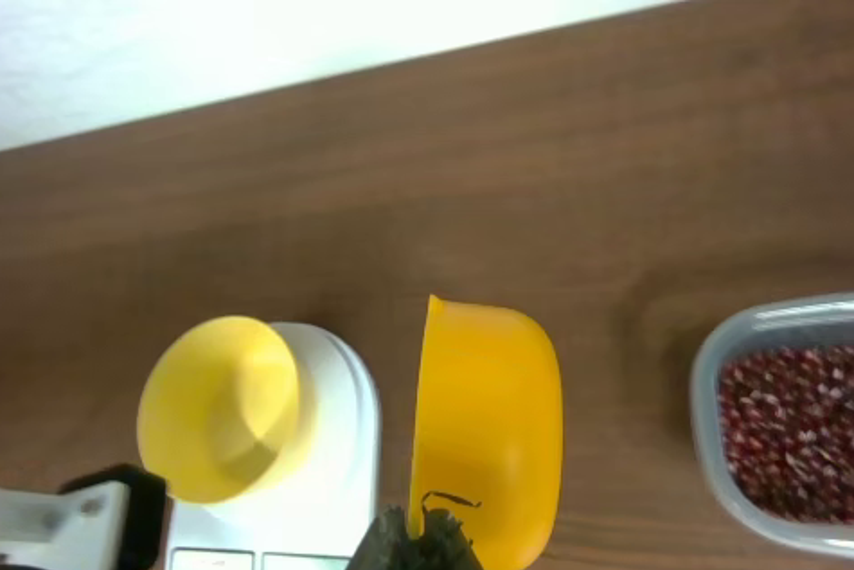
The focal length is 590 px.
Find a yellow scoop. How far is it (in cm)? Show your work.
Position in the image: (488, 421)
Endpoints: (416, 433), (561, 444)
Span in the image = √((561 - 416)² + (444 - 433)²) = 145 px
Real span ≈ 2.9 cm
Distance from the camera = focal length × real span / span in the image = 590 × 2.9 / 145 = 11.8 cm
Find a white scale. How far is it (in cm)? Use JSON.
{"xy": [259, 547], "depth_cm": 38.8}
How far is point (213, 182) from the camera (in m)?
0.56
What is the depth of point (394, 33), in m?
0.50
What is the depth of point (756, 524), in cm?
26.5
